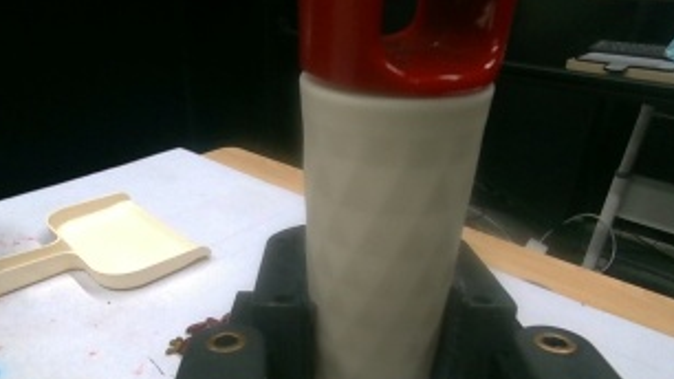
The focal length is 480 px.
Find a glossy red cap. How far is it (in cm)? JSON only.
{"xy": [435, 60], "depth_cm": 5.8}
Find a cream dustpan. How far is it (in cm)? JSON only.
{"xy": [115, 243], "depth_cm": 49.1}
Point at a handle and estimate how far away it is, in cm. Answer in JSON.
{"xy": [23, 269], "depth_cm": 42.3}
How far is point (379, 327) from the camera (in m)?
0.075
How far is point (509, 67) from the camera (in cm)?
104.5
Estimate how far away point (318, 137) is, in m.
0.064
